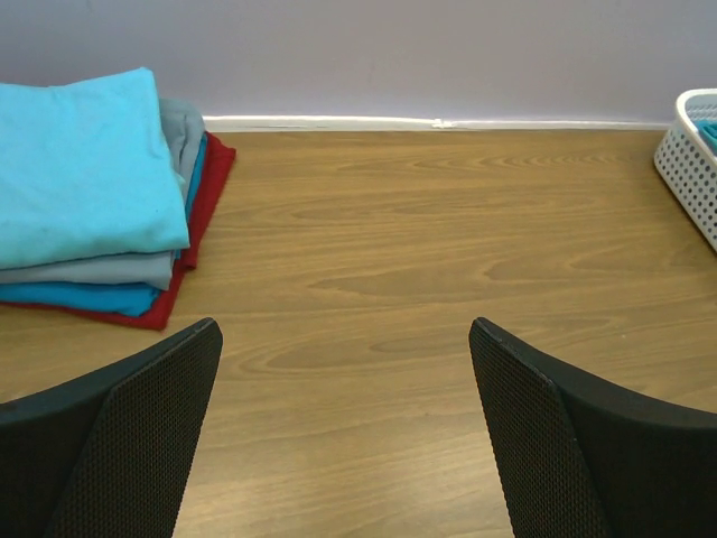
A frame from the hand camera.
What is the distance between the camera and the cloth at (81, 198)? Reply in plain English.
The cloth at (81, 198) sits about 362 mm away.
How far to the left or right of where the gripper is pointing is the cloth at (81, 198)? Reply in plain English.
Roughly 227 mm left.
